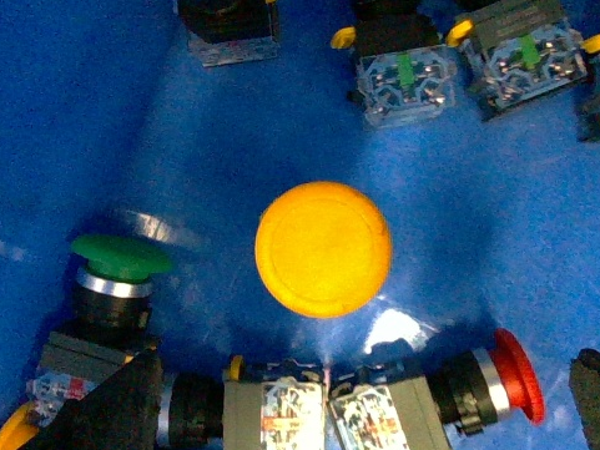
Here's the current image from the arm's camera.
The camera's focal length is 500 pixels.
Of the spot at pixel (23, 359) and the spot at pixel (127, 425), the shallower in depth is the spot at pixel (127, 425).
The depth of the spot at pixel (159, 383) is 9.9 cm.
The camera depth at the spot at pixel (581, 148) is 20.3 cm.
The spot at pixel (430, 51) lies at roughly 18.4 cm from the camera.
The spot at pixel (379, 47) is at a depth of 18.5 cm.
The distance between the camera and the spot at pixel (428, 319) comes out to 20.1 cm.
